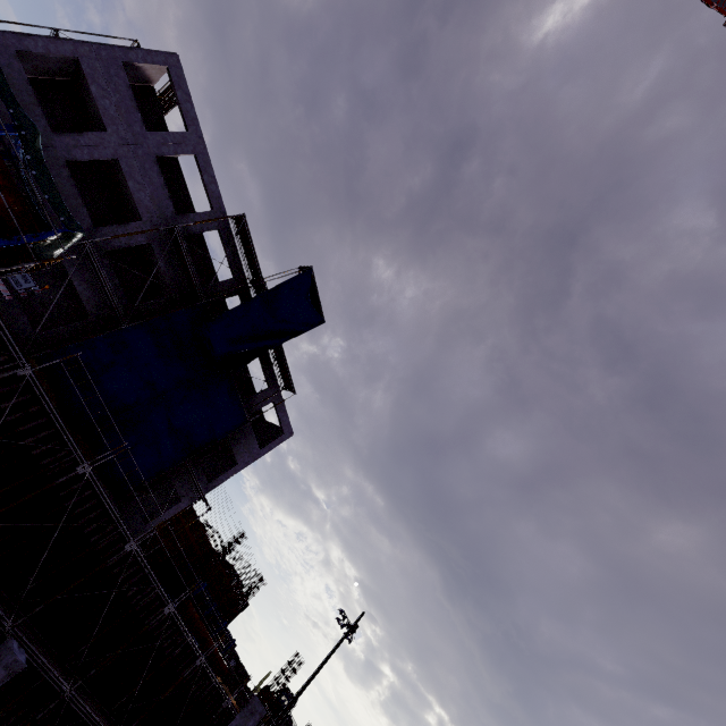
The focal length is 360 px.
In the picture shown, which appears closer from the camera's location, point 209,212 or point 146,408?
point 146,408

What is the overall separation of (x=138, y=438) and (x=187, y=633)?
9604 mm

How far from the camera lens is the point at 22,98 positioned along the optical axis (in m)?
15.1

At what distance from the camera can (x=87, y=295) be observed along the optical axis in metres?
17.7

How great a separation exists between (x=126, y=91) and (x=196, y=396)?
15.5m

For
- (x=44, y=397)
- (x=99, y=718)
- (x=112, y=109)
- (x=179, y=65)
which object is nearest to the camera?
(x=44, y=397)

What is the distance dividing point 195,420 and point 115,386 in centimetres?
453

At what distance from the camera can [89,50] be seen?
16391mm

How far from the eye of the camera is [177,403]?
19.9 m

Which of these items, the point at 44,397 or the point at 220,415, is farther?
the point at 220,415

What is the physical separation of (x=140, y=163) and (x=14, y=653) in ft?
65.3

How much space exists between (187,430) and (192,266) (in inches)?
372

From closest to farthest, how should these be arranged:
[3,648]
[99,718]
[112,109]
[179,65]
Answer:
[3,648] → [99,718] → [112,109] → [179,65]

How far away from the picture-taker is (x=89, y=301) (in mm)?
17781

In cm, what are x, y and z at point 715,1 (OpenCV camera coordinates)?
(4494, -4610, 4631)

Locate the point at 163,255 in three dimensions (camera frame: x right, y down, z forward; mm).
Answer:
(-10900, -5869, 19875)

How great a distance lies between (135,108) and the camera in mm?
17953

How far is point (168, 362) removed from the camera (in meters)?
19.2

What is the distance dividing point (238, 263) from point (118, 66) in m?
10.4

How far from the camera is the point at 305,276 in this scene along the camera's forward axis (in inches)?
966

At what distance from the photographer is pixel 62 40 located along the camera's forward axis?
15734mm

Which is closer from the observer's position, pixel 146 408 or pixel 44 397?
pixel 44 397

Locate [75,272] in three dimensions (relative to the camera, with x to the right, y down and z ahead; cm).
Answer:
(-1367, -429, 1725)
